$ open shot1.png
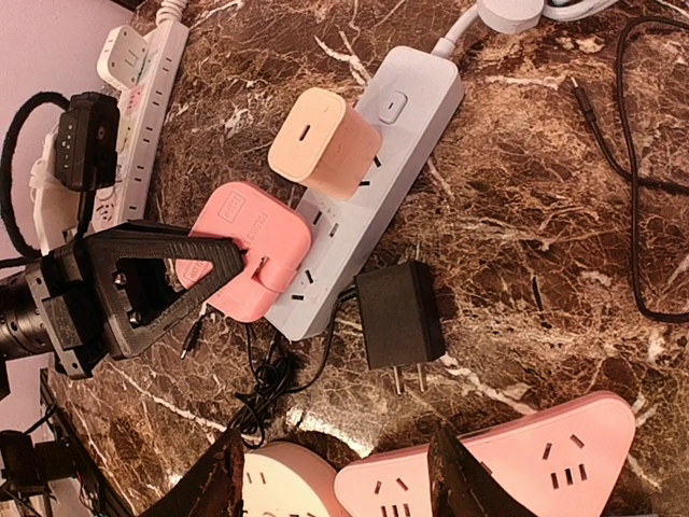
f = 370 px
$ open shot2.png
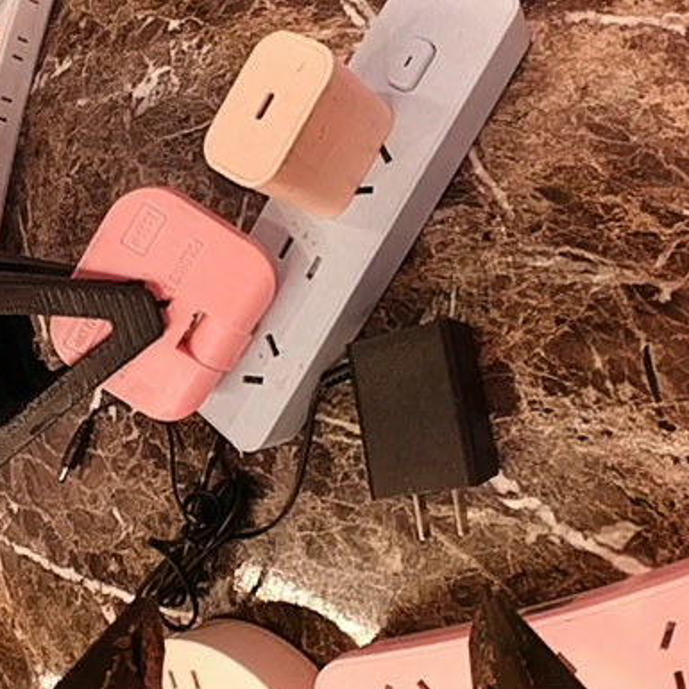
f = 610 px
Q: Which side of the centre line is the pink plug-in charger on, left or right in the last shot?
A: Left
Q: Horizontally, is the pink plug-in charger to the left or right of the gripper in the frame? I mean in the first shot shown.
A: Left
